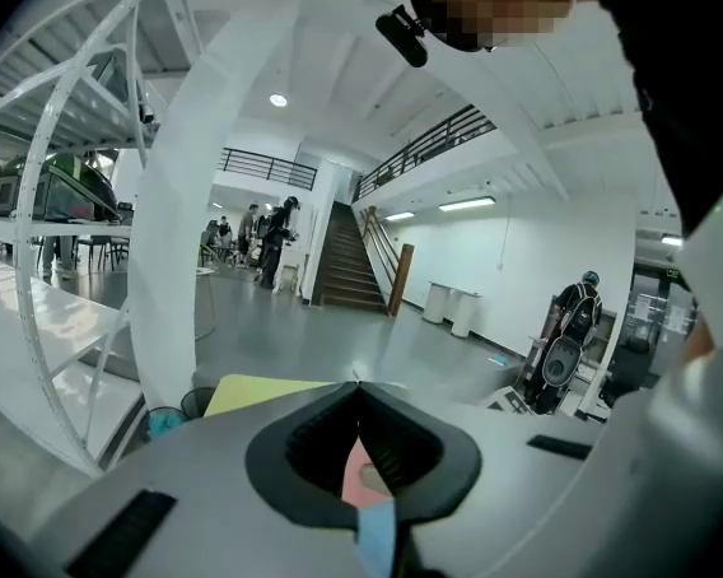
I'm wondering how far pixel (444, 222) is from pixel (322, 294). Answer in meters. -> Roughly 2.942 meters.
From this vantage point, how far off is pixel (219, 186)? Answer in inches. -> That's 173.0 inches.
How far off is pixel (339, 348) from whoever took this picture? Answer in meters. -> I'd estimate 1.648 meters.
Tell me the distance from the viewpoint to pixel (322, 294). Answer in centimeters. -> Roughly 271.6 centimeters.
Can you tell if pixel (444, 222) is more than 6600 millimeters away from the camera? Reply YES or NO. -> NO
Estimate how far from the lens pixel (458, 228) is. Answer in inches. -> Roughly 136.2 inches from the viewpoint.
